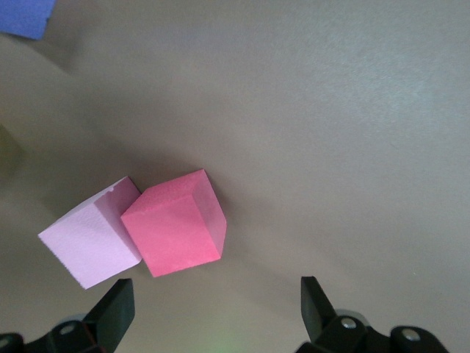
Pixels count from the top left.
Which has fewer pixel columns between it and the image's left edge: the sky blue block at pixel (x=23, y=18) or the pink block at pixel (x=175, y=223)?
The sky blue block.
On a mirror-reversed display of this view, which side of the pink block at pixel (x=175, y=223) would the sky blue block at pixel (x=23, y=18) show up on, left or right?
Right.
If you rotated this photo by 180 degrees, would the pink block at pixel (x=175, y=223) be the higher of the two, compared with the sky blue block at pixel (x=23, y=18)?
Yes.
